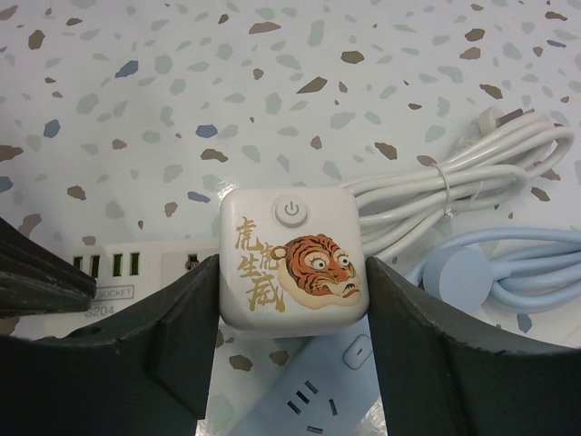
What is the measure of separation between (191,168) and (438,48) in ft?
0.754

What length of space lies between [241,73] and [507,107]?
0.213 metres

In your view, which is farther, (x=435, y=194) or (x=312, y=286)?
(x=435, y=194)

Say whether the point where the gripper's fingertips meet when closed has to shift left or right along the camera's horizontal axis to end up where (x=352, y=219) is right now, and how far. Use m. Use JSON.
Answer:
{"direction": "right", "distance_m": 0.024}

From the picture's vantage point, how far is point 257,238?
137mm

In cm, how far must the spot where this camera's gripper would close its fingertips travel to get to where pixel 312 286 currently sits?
2.0

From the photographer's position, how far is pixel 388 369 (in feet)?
0.368

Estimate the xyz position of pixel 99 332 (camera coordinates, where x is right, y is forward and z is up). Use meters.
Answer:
(-0.041, 0.074, -0.023)

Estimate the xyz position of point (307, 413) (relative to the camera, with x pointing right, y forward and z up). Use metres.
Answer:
(0.005, 0.202, -0.108)

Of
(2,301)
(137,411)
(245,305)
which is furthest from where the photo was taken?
(2,301)

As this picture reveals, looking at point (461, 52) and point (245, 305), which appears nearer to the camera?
point (245, 305)

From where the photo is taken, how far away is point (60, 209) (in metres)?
0.241

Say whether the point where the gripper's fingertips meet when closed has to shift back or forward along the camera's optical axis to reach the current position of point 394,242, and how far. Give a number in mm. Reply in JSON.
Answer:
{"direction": "forward", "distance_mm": 69}

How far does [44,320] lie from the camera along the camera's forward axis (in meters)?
0.215

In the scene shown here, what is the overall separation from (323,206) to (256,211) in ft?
0.089

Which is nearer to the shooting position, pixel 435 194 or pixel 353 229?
pixel 353 229

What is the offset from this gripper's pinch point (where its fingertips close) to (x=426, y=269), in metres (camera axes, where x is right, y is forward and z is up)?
(0.077, 0.062, -0.009)

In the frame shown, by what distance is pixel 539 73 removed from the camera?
295mm

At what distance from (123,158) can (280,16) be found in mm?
182

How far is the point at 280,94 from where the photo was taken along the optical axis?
11.00 inches

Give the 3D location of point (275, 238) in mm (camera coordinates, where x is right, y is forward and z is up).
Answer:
(-9, 137, -6)

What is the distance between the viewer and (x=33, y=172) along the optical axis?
250mm

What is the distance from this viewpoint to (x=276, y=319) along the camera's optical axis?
12.8 cm

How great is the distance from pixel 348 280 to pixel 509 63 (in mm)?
277

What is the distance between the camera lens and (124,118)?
26.8 centimetres

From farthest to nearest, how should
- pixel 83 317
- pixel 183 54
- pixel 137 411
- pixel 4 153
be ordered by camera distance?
pixel 183 54
pixel 4 153
pixel 83 317
pixel 137 411

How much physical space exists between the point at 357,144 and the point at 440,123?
0.069 m
